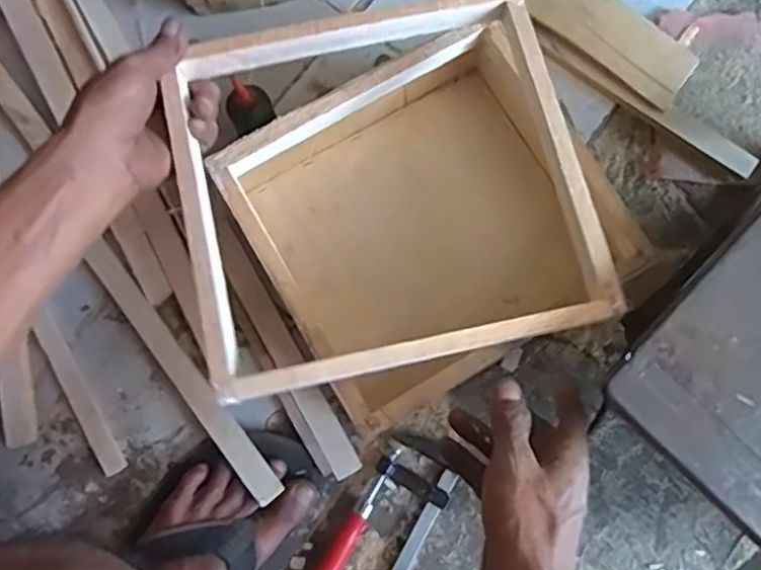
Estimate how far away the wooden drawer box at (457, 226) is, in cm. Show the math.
Opposite edges: (273, 366), (611, 185)
Physical size ≈ 35.6 cm
Size in pixels = sqrt((611 - 273)^2 + (366 - 185)^2) = 383 px
Focal length ≈ 640 px
Depth = focal length * physical size / size in pixels = 640 * 35.6 / 383 = 59.5 cm
